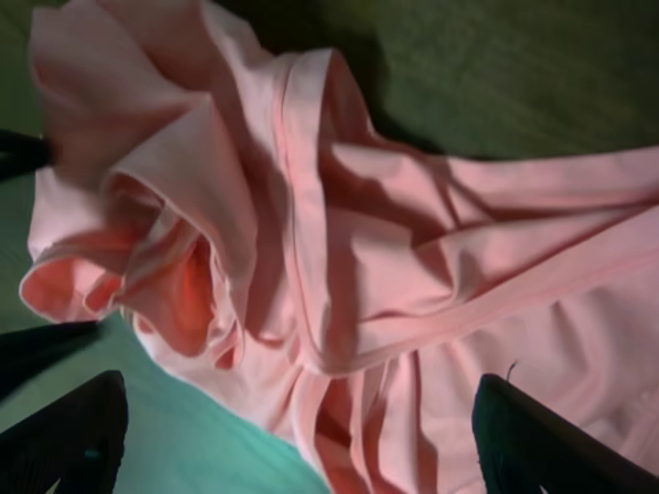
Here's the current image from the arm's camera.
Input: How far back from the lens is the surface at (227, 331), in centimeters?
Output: The camera is 22.0 centimeters from the surface at (227, 331).
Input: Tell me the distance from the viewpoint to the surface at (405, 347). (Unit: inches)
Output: Looks like 8.6 inches.
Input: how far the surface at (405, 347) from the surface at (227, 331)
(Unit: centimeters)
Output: About 8.8 centimeters apart.
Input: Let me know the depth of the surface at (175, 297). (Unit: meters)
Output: Around 0.220 meters.
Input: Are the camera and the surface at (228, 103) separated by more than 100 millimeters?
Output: Yep
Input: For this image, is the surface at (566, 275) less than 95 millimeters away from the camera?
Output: Nope
